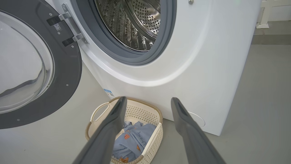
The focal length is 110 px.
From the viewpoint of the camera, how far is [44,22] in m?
0.318

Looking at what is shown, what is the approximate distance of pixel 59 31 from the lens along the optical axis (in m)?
0.349

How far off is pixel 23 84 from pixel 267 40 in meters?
1.243

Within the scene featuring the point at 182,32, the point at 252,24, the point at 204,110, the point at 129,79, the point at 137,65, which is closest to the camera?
the point at 252,24

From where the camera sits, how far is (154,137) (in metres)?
0.323

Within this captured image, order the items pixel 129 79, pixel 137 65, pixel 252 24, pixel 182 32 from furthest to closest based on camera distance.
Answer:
pixel 129 79
pixel 137 65
pixel 182 32
pixel 252 24

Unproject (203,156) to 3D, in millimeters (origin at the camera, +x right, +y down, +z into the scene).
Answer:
(29, 36, 53)

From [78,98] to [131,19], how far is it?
68.8 cm

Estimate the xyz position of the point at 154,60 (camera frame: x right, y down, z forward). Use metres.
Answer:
(0.029, -0.063, 0.321)

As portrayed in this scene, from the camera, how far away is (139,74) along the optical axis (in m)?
0.396

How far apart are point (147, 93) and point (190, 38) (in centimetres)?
24.3

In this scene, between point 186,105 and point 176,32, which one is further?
point 186,105

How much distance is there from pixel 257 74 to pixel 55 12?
90.5 centimetres

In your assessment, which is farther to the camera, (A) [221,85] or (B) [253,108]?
(B) [253,108]

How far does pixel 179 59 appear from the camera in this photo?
0.269 m

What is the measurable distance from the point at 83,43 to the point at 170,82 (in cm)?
35.7

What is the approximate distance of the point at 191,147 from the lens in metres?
0.062

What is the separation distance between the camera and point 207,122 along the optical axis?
349 millimetres

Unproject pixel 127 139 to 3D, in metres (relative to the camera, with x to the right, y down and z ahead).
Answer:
(-0.060, 0.194, 0.377)

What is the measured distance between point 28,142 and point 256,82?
128.3 centimetres

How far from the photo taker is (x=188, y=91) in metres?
0.304

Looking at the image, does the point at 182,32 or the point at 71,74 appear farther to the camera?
the point at 71,74

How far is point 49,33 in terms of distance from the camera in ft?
1.084
